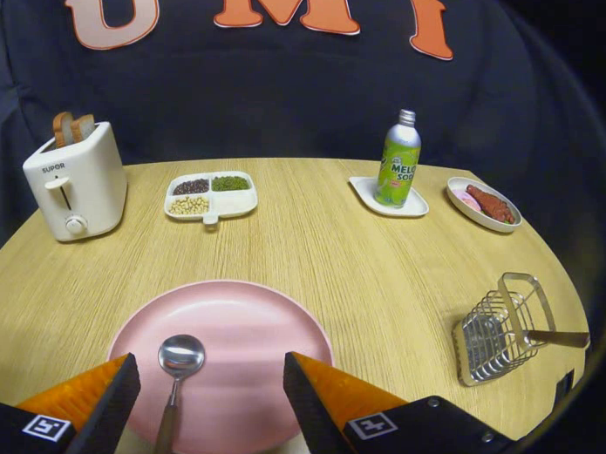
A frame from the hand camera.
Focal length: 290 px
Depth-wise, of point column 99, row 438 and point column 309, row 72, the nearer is point column 99, row 438.
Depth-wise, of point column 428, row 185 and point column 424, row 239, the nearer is point column 424, row 239.
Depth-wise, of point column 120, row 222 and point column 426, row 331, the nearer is point column 426, row 331.
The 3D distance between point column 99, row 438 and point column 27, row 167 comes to forty centimetres.
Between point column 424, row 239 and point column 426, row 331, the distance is twenty centimetres.
